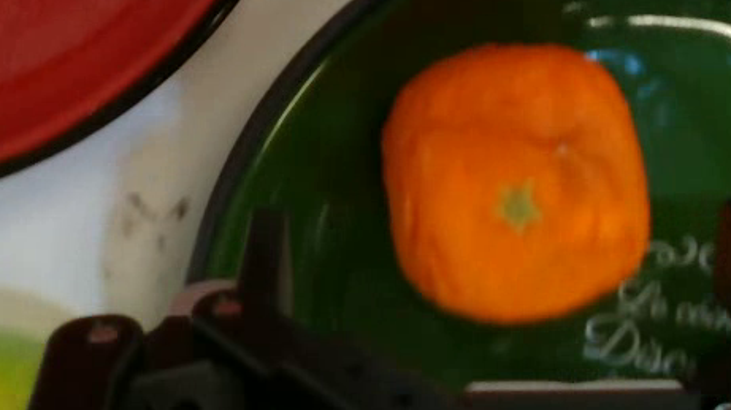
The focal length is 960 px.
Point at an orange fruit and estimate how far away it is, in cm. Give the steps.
Position in the image: (516, 182)
Edges: (495, 46), (536, 320)
Size in pixels = √((536 - 495)² + (320 - 46)²) = 277 px
Actual size ≈ 5.9 cm
Distance = focal length · actual size / size in pixels = 960 · 5.9 / 277 = 20.4 cm
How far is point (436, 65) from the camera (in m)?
0.218
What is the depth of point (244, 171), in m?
0.221
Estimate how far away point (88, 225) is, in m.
0.256
